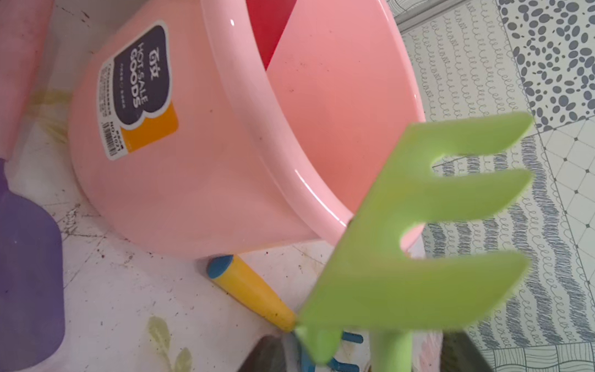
How much further from the lens than the blue yellow-handled fork at (250,291) is pixel (421,87) (centimeters)? Answer in a sentence.

The range offset of pixel (421,87) beyond the blue yellow-handled fork at (250,291) is 49.1 centimeters.

For pixel (271,200) and pixel (104,263), whose distance to the camera is larger? Answer in a sentence.

Out of pixel (271,200) and pixel (104,263), the one further from the camera is pixel (104,263).

In this image, is pixel (105,80) over 10 centimeters away from the camera? Reply YES or NO.

YES

From the camera, how far is pixel (103,213) (centimeters)? Answer in a sentence.

Pixel (103,213) lies at roughly 26.3 centimeters from the camera.

Is the camera more than 20 centimeters away from pixel (272,136)? Reply YES or NO.

NO

Please tell me the depth of pixel (586,82) as seen from the camera. (in centimeters) Answer in a sentence.

Measured from the camera, pixel (586,82) is 60.4 centimeters away.

Quick check: how far is the blue yellow-handled fork at (250,291) from pixel (105,80) (centimeters)? Answer in a sentence.

The vector from the blue yellow-handled fork at (250,291) to pixel (105,80) has a length of 19.0 centimeters.

Compute the norm of the vector from pixel (421,87) to pixel (272,136). (in centimeters) Answer in a sentence.

The Euclidean distance from pixel (421,87) to pixel (272,136) measures 77.7 centimeters.

